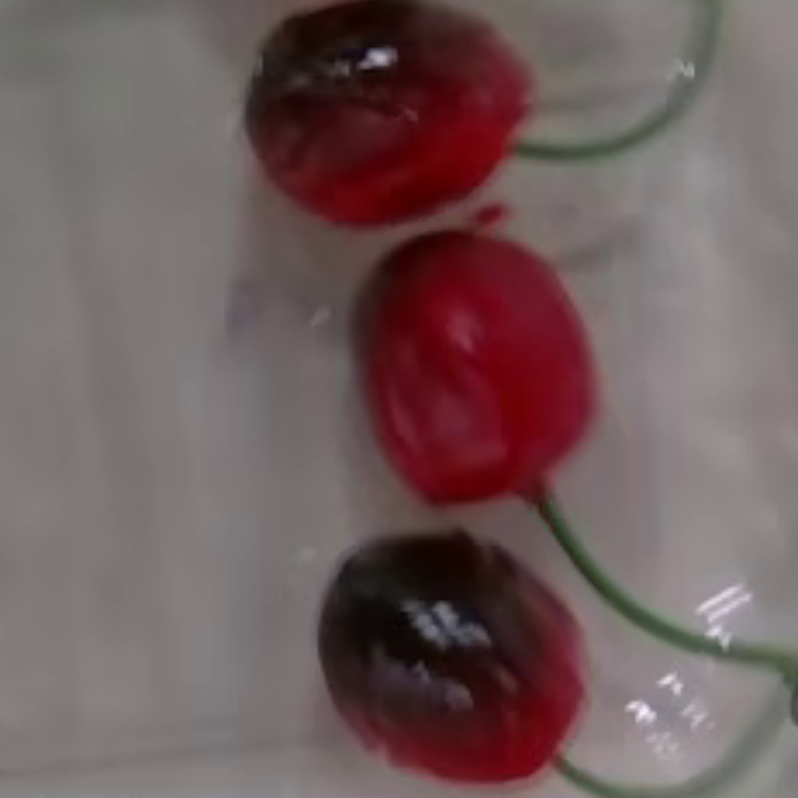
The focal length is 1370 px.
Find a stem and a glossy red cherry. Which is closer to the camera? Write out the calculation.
Stem: pixel (713, 651), depth ≈ 17.5 cm
Glossy red cherry: pixel (388, 101), depth ≈ 14.2 cm
Compare the depths: 14.2 < 17.5
Answer: glossy red cherry
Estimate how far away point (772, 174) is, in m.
0.17
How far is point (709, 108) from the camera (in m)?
0.17
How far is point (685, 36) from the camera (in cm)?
17.1
